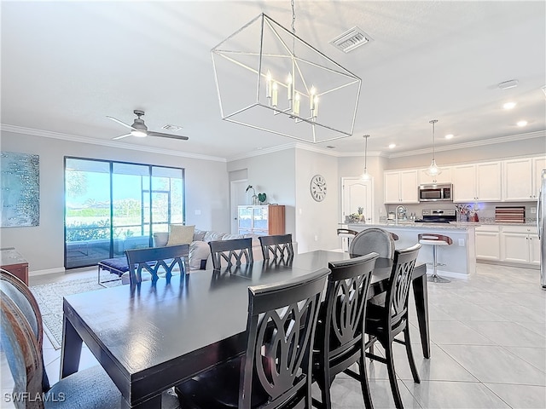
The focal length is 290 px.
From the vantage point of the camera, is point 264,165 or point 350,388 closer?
point 350,388

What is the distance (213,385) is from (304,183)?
19.5 feet

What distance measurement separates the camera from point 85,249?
241 inches

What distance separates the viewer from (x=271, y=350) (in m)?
1.14

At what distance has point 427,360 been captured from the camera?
7.84ft

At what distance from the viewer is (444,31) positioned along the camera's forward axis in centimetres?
239

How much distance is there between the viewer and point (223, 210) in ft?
27.9

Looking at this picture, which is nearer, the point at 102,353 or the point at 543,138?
the point at 102,353

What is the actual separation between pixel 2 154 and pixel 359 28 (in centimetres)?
612

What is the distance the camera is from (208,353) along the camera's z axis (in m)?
1.06

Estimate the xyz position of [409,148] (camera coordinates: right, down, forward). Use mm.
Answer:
(3443, -1405, 7293)

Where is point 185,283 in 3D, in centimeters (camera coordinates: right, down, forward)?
(-58, 52, 193)

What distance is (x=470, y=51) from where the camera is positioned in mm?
2713

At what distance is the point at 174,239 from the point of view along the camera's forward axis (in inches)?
219

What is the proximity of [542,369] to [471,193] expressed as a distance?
493 cm

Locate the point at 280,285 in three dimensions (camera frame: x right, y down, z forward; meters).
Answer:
(0.03, 0.29, 1.05)

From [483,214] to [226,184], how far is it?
648 centimetres

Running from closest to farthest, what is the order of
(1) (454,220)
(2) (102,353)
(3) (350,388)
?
(2) (102,353) < (3) (350,388) < (1) (454,220)

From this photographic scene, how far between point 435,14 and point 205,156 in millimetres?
6662

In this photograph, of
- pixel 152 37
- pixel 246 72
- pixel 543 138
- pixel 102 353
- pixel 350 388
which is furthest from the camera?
pixel 543 138

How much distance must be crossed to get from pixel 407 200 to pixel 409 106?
143 inches

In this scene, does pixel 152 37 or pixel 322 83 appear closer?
pixel 152 37

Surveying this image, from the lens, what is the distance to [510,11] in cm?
215
